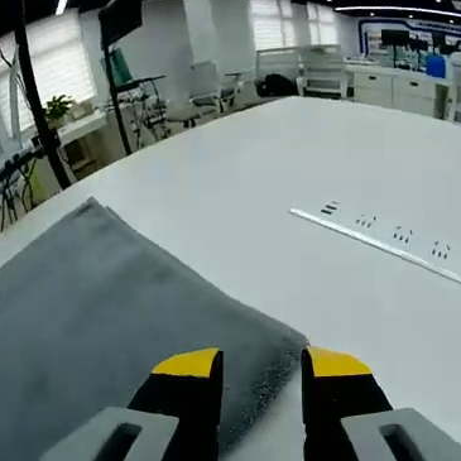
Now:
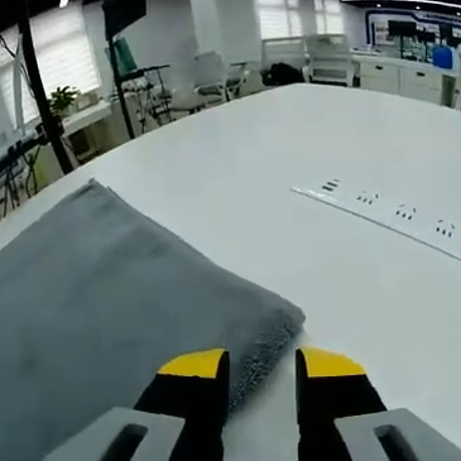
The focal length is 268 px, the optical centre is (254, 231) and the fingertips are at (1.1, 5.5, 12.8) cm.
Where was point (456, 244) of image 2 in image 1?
[451, 265]
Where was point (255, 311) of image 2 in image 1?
[260, 337]
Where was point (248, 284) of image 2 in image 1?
[250, 310]
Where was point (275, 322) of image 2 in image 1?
[281, 349]
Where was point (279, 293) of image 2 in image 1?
[281, 320]
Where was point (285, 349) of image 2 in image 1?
[292, 374]
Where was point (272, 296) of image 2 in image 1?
[274, 322]
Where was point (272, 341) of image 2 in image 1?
[279, 367]
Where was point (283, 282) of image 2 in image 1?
[288, 308]
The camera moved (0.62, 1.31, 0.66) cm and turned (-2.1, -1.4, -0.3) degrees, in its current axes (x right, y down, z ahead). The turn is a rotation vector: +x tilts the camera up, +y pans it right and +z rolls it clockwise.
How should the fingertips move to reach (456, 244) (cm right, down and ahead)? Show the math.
Match in image 1: (451, 265)
Lens distortion: too large to triangulate
Depth ≈ 18.4 cm
Right of the camera ≈ 17.6 cm
Down from the camera ≈ 1.1 cm
From the fingertips = (right, down, depth) − fingertips = (17.6, 1.1, 18.4) − (1.1, 5.5, 12.8) = (16.5, -4.4, 5.6) cm
Would closing now pinch that exact spot? no
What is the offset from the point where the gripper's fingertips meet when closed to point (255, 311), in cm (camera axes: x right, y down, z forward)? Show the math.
Match in image 1: (260, 337)
Lens distortion: too large to triangulate
Depth ≈ 16.2 cm
Right of the camera ≈ 0.1 cm
Down from the camera ≈ 5.0 cm
From the fingertips = (right, down, depth) − fingertips = (0.1, 5.0, 16.2) − (1.1, 5.5, 12.8) = (-1.0, -0.5, 3.4) cm
Would closing now pinch that exact spot? no
